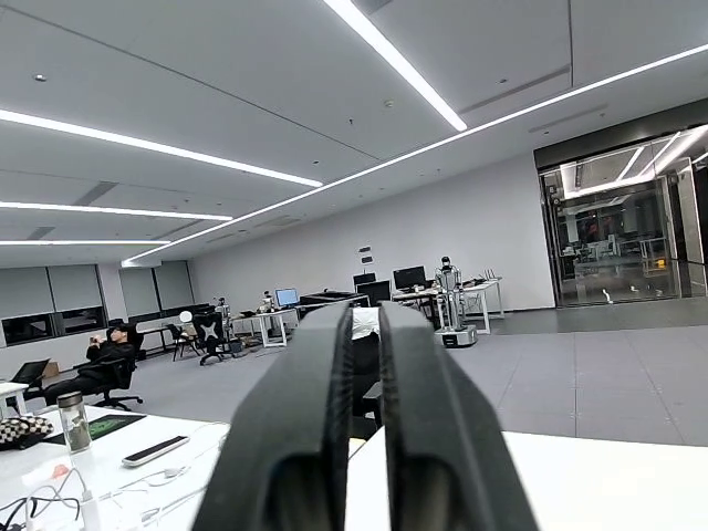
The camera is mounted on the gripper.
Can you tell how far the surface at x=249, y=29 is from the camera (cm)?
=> Around 203.4cm.
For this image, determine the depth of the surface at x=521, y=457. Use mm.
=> Around 595mm.
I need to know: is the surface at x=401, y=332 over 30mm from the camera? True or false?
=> True.
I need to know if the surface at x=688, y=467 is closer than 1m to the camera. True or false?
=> True.
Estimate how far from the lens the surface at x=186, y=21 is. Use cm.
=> Around 190.1cm.
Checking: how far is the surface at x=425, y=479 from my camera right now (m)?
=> Around 0.051m.
